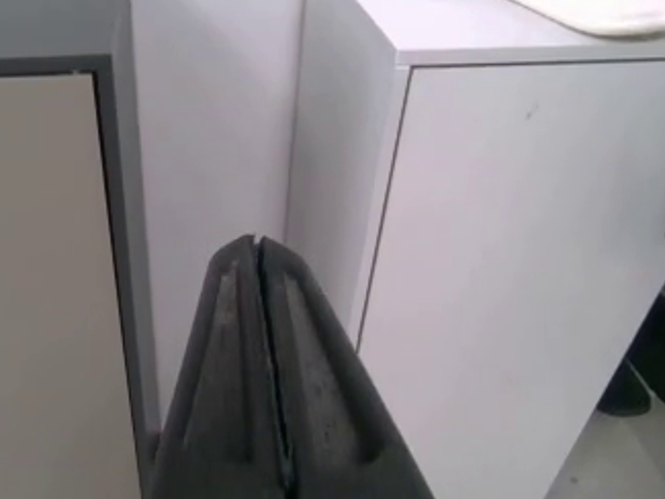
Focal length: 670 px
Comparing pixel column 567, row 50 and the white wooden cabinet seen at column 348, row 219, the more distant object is the white wooden cabinet seen at column 348, row 219.
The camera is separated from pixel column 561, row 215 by 46.4 cm.
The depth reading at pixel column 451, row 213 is 43.9 cm.
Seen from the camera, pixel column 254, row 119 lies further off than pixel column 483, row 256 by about 16.3 cm.
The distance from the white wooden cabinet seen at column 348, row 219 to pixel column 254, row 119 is 21.7 cm.
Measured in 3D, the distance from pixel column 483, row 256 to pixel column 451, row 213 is 5.4 cm.
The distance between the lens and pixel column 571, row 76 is 38.8 cm.
